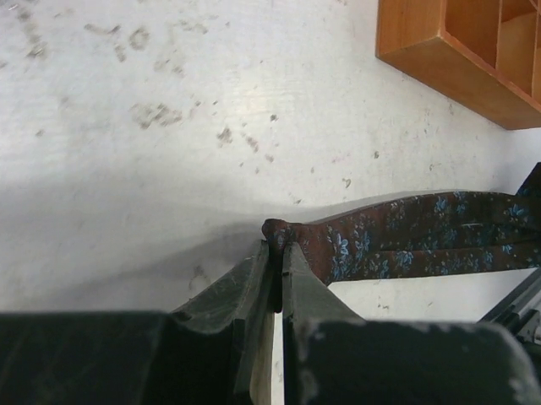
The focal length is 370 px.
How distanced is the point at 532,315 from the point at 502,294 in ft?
0.327

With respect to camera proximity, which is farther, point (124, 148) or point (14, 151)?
point (124, 148)

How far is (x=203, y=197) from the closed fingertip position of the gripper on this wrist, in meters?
0.051

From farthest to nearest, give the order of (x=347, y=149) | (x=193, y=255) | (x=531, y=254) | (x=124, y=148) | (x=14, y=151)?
(x=531, y=254)
(x=347, y=149)
(x=193, y=255)
(x=124, y=148)
(x=14, y=151)

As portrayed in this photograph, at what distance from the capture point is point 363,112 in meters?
0.250

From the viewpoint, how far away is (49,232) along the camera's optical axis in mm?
141

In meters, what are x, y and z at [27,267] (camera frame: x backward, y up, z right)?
(-0.137, -0.024, -0.089)

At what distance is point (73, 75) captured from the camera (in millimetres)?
144

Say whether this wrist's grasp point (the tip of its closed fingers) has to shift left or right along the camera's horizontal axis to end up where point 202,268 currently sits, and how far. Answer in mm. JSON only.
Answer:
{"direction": "left", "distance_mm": 36}

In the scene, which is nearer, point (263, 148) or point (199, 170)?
point (199, 170)

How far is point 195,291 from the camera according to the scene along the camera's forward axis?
178 millimetres

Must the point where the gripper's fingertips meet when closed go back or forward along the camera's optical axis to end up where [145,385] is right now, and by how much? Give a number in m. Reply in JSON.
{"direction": "back", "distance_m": 0.116}

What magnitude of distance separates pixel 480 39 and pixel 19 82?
30.6 cm

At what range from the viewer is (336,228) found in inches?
8.33

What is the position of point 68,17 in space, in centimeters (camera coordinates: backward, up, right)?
(-14.2, 7.0, -7.6)

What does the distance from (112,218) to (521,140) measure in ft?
1.587

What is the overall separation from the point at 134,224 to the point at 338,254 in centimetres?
11.2

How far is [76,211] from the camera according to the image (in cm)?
14.6

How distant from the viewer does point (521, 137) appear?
440mm

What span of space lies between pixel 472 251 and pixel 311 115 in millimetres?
209

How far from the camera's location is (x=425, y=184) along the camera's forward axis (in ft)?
0.996

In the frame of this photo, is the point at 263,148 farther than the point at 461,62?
No

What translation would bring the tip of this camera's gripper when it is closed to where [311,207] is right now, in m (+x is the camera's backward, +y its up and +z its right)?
(-0.074, 0.015, 0.022)

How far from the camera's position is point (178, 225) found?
0.172 meters

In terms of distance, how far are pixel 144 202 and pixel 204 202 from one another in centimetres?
2.8

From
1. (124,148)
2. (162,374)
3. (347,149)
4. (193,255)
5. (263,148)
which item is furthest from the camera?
(347,149)

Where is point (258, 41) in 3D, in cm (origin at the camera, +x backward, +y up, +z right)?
(-19.5, 8.5, -0.6)
